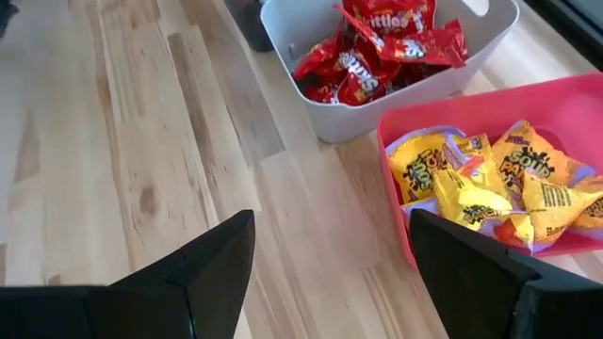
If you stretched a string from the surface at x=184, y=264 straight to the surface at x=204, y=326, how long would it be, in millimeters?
15 mm

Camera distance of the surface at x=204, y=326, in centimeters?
6.7 cm

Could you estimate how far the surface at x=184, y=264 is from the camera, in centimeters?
6.6 cm

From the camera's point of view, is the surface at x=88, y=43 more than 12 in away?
yes

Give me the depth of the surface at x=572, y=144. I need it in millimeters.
268 mm

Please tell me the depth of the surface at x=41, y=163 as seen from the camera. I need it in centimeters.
35.1 cm

